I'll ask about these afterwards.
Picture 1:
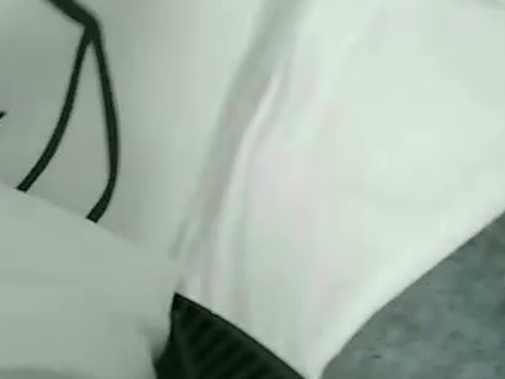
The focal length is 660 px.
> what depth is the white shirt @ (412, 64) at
Along the camera's viewing axis, the white shirt @ (412, 64) is 17.5 cm out.
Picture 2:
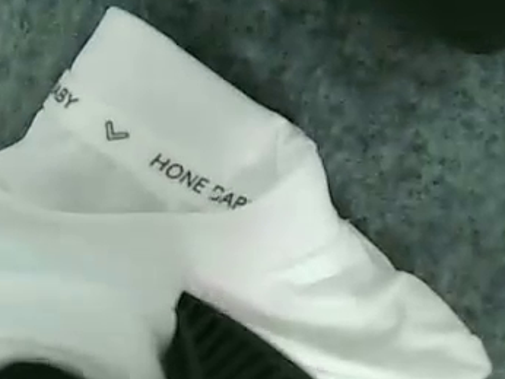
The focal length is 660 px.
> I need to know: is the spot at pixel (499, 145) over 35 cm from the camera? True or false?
false
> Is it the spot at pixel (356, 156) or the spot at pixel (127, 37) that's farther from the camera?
Of the spot at pixel (356, 156) and the spot at pixel (127, 37), the more remote from the camera is the spot at pixel (356, 156).
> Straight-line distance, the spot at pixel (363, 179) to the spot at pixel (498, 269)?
Measured point to point, the spot at pixel (363, 179) and the spot at pixel (498, 269) are 4.2 cm apart.
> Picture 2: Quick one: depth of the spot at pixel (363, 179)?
Measured from the camera, the spot at pixel (363, 179) is 17.4 cm away.
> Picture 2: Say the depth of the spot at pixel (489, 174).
Relative to the camera, the spot at pixel (489, 174) sits at a depth of 17.6 cm.
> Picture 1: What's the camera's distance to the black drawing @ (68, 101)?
The black drawing @ (68, 101) is at a depth of 18.6 cm.
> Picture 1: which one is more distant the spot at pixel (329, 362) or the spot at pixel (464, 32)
When the spot at pixel (329, 362) and the spot at pixel (464, 32) are compared by camera distance, the farther is the spot at pixel (329, 362).
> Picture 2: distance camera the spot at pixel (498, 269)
Relative to the camera, the spot at pixel (498, 269) sits at a depth of 17.9 cm.
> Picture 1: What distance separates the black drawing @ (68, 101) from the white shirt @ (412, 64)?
The distance separating the black drawing @ (68, 101) and the white shirt @ (412, 64) is roughly 9.4 cm.
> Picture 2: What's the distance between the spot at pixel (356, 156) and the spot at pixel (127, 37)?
The vector from the spot at pixel (356, 156) to the spot at pixel (127, 37) has a length of 6.6 cm.
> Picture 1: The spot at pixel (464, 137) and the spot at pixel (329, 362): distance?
The vector from the spot at pixel (464, 137) to the spot at pixel (329, 362) has a length of 7.8 cm.
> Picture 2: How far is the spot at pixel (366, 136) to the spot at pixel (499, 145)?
The vector from the spot at pixel (366, 136) to the spot at pixel (499, 145) has a length of 3.3 cm.
